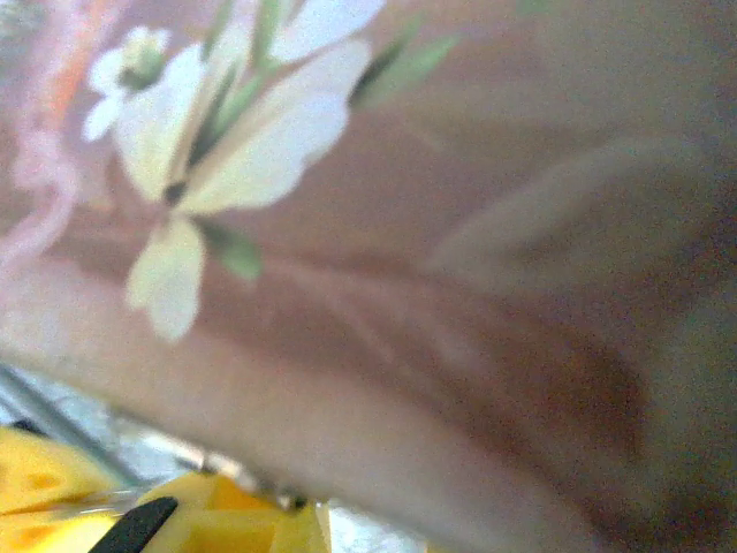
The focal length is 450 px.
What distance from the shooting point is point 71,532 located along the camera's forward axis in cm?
11.9

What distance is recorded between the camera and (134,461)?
308mm

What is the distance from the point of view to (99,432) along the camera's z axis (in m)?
0.328

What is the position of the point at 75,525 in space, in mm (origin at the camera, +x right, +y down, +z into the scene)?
(-79, 67, 119)

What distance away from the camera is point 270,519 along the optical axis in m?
0.061

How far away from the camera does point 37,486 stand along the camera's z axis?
0.122 metres

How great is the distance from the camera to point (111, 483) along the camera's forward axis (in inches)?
5.18

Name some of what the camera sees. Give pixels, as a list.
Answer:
- box lid (402, 232)

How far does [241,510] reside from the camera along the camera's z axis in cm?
6.2

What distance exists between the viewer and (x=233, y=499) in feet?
0.211

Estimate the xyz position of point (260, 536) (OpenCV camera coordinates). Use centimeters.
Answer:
(-1.5, 3.5, 6.0)
